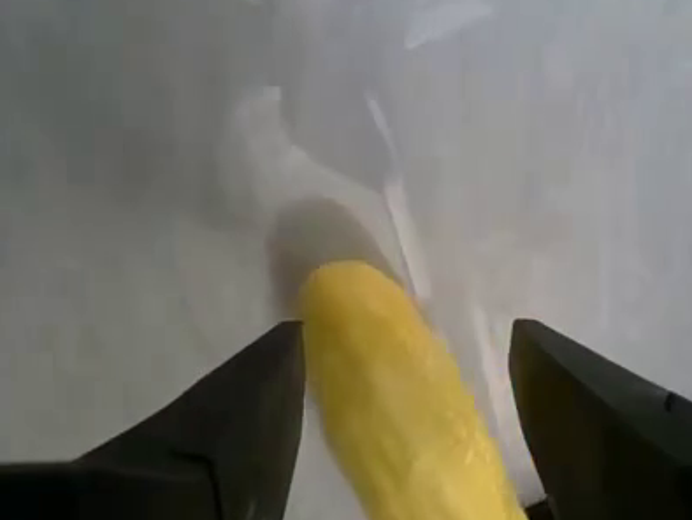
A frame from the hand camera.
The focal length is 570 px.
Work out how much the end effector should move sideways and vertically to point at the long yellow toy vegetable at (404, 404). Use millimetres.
Move 0 millimeters left and 15 millimeters down to align with the long yellow toy vegetable at (404, 404).
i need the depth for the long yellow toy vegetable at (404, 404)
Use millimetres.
The long yellow toy vegetable at (404, 404) sits about 117 millimeters away.
